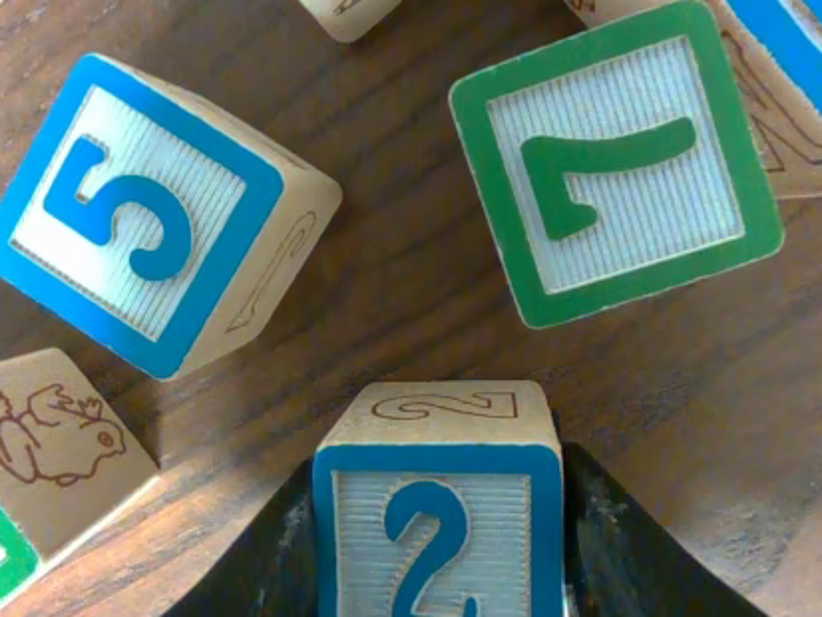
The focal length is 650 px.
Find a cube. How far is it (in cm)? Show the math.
Pixel: (436, 480)
Edge pixels: (315, 508), (562, 508)
Apparent span = 562 − 315 = 247 px
Actual span ≈ 2.9 cm
Depth = focal length × actual span / apparent span = 650 × 2.9 / 247 = 7.6 cm
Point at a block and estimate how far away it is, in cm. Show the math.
Pixel: (629, 207)
Edge pixels: (484, 208), (746, 121)
Apparent span = √((746 − 484)² + (208 − 121)²) = 276 px
Actual span ≈ 3.0 cm
Depth = focal length × actual span / apparent span = 650 × 3.0 / 276 = 7.1 cm
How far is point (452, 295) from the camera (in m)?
0.11
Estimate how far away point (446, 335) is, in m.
0.11
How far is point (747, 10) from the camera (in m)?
0.07
